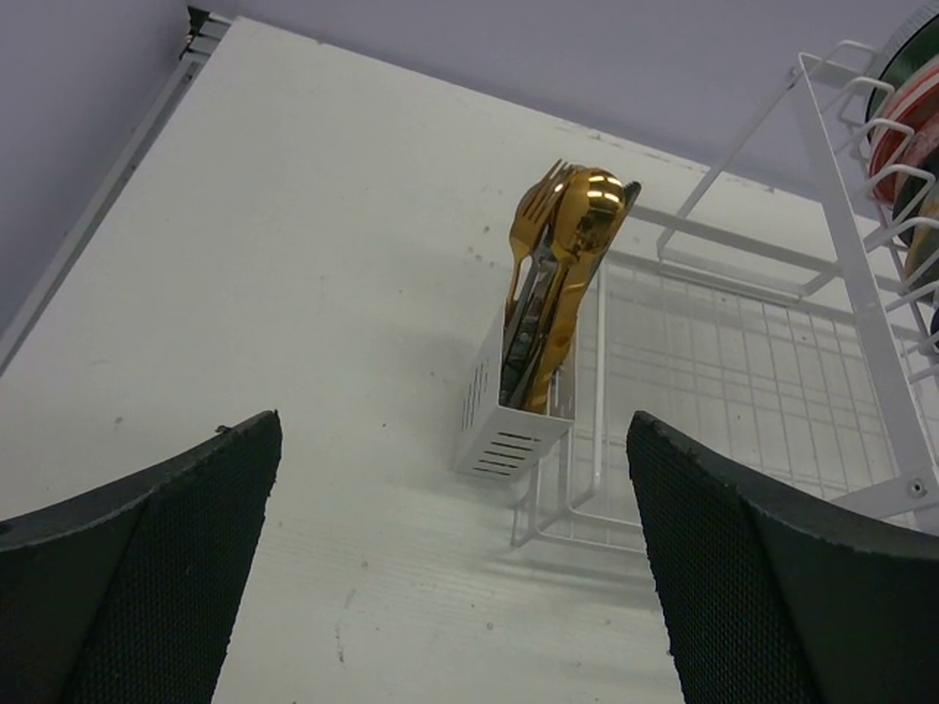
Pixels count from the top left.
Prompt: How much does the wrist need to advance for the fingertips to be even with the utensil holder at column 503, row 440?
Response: Roughly 124 mm.

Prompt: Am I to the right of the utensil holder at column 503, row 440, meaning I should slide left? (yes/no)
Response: no

